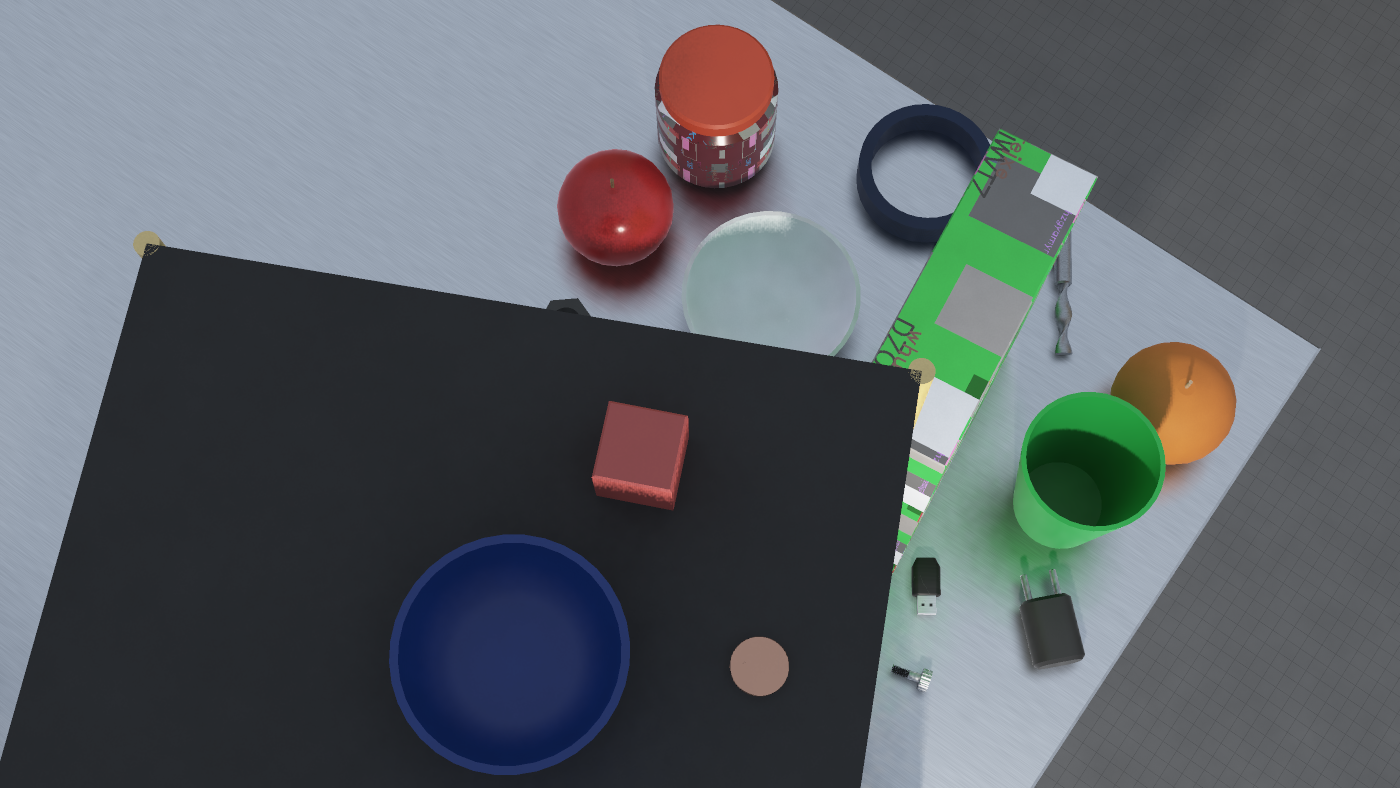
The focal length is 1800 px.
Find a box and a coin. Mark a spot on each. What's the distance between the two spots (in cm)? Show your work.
Box: pixel (978, 299), depth: about 91.5 cm
Coin: pixel (759, 666), depth: about 64.2 cm
Difference in the image plane: about 18.8 cm
Depth difference = 91.5 - 64.2 = 27.3 cm
Total distance = sqrt(difference in the image plane^2 + depth difference^2) = sqrt(18.8^2 + 27.3^2) = 33.1 cm
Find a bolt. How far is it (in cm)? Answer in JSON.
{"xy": [915, 676], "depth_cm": 114.3}
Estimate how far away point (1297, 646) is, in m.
1.863
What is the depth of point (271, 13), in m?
1.293
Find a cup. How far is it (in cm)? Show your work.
Pixel: (1086, 469)
Edges: (1014, 495), (1157, 434)
Span in the image = sqrt((1157 - 1014)^2 + (495 - 434)^2) = 155 px
True span: about 9.3 cm
Distance from the camera = focal length * true span / span in the image = 1800 * 9.3 / 155 = 108.0 cm
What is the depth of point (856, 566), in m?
0.654
